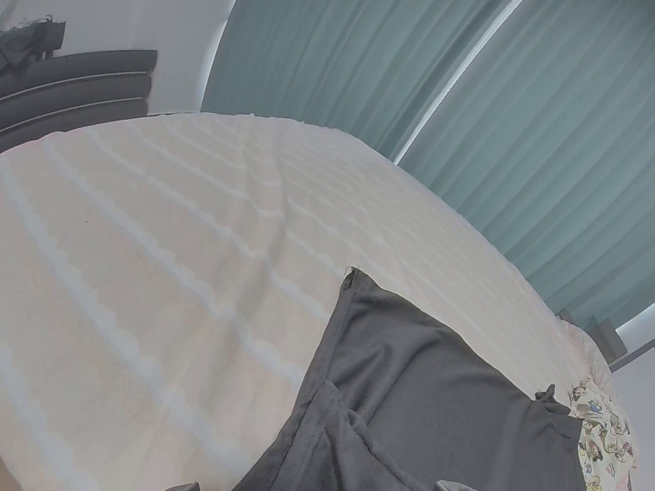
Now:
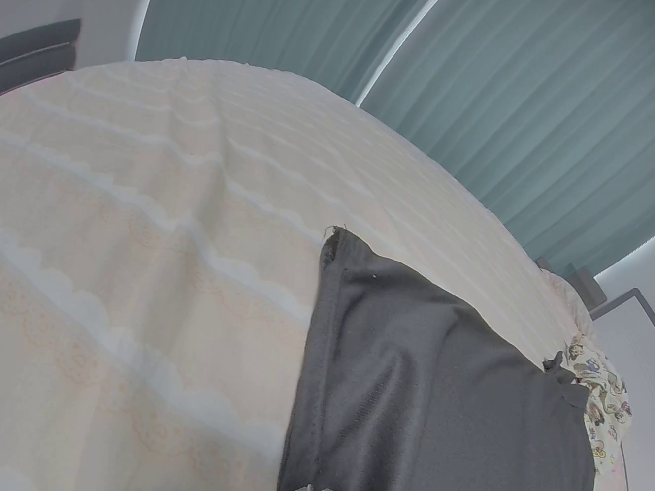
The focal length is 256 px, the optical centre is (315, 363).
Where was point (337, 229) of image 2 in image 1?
[353, 269]
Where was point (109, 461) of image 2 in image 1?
[209, 362]
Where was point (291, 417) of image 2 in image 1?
[309, 366]
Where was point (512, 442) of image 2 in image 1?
[481, 437]
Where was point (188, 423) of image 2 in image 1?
[254, 355]
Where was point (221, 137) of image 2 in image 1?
[283, 197]
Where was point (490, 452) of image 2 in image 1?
[455, 435]
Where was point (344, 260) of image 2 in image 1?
[355, 288]
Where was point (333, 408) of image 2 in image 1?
[335, 367]
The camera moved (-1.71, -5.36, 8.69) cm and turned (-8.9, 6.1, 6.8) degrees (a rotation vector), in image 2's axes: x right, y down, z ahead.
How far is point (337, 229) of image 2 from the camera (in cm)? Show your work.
Match in image 1: (353, 269)
Lens distortion: too large to triangulate
Estimated depth ≈ 17.4 cm
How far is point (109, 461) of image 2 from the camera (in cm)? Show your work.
Match in image 1: (209, 362)
Lens distortion: too large to triangulate
Estimated depth ≈ 7.6 cm
